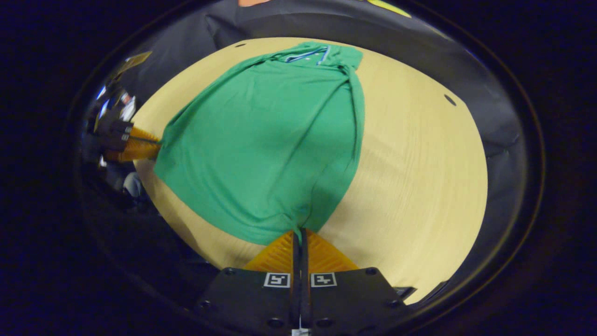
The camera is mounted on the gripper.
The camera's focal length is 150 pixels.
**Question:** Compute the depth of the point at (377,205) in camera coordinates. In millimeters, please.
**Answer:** roughly 136 mm

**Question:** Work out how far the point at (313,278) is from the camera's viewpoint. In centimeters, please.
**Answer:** roughly 6.2 cm

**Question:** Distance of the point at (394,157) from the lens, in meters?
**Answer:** roughly 0.154 m

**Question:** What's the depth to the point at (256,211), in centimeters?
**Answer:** roughly 14.3 cm

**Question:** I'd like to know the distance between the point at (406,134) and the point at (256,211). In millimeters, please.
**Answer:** roughly 222 mm

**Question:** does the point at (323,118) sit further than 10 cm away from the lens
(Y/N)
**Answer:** Y

